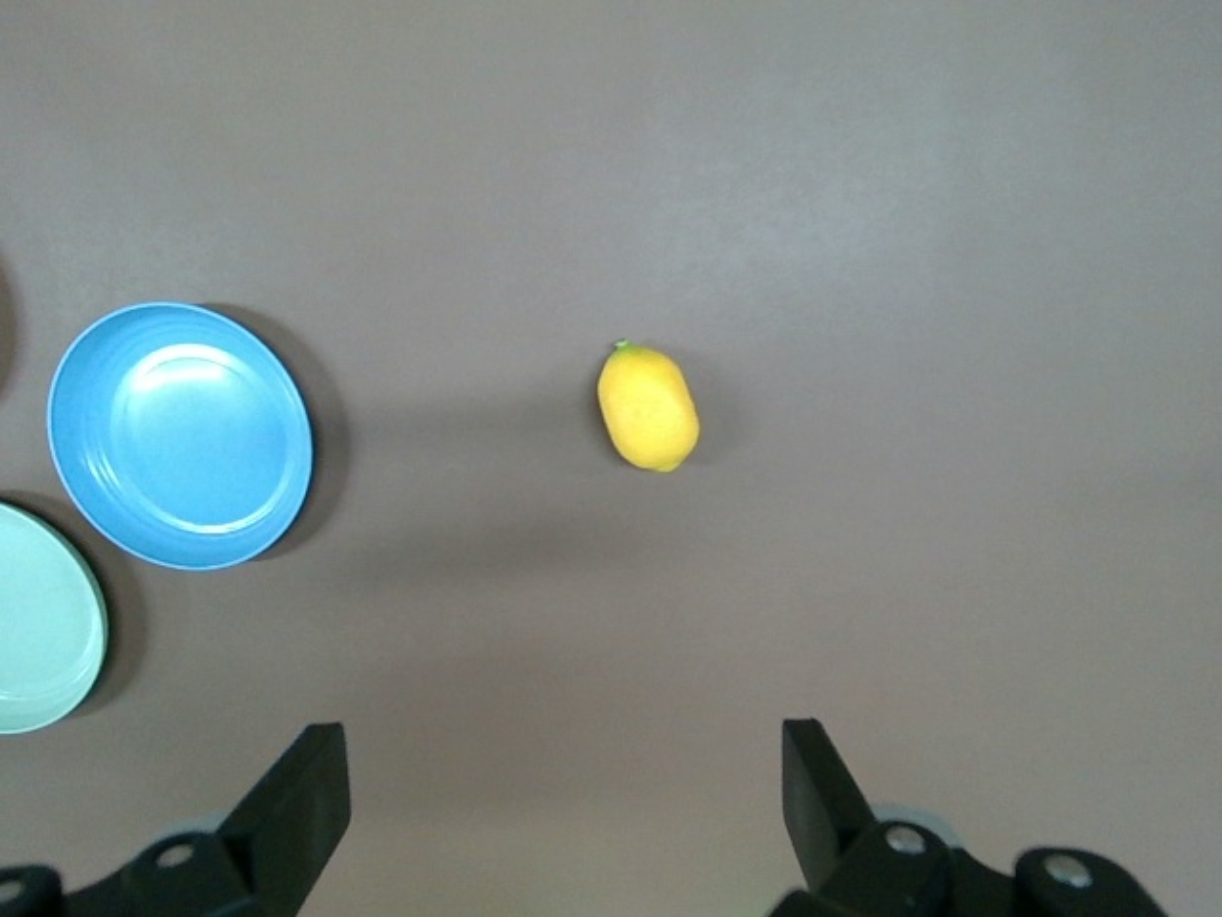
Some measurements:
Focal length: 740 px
Real-world size check: the blue plate seen at 176,415 or the lemon, which is smaller?

the lemon

Compared to the blue plate seen at 176,415, is the lemon more to the left or to the right in this photo?

right

